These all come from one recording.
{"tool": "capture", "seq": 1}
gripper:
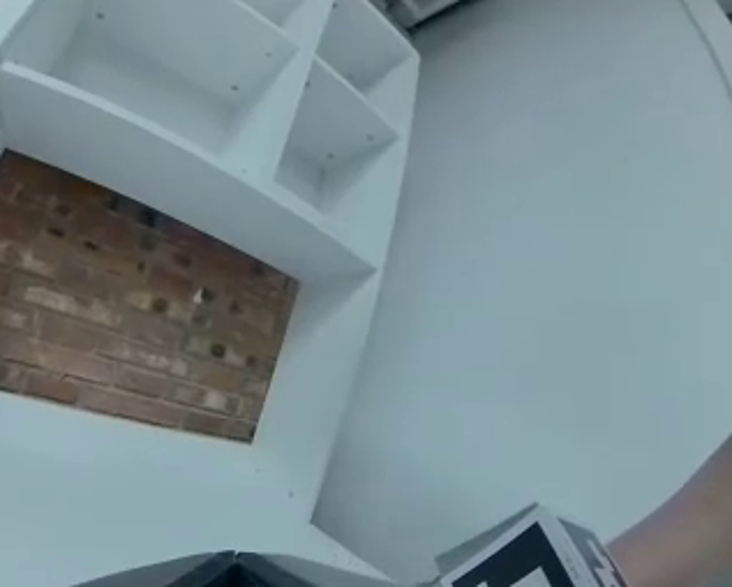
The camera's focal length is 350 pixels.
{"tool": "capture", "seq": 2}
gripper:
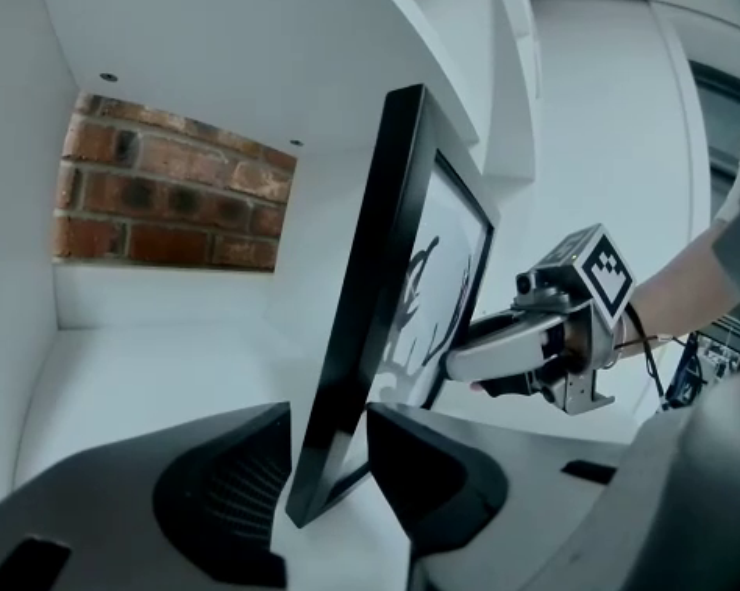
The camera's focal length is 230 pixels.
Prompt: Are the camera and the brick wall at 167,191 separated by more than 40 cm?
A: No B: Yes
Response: A

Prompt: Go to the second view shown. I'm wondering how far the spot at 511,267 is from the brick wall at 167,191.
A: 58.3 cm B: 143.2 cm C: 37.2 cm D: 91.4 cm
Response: D

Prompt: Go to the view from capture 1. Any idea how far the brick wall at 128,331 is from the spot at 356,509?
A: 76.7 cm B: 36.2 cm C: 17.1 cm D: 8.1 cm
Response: A

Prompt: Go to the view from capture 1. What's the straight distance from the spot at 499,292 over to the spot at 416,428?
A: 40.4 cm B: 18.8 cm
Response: A

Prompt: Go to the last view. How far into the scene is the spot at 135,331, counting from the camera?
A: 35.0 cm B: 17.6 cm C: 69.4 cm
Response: B

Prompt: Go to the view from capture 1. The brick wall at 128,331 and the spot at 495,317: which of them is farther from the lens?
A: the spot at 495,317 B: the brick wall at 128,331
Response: A

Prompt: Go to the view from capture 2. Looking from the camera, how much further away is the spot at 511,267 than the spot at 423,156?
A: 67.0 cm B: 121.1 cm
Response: A

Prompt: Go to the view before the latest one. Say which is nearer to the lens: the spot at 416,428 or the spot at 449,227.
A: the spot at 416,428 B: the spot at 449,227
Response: A

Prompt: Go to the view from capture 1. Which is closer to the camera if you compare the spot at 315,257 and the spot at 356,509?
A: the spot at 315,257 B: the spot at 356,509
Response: A

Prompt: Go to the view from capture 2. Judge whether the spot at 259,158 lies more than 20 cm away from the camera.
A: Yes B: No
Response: A

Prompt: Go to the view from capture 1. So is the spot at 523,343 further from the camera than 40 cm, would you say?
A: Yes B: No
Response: A

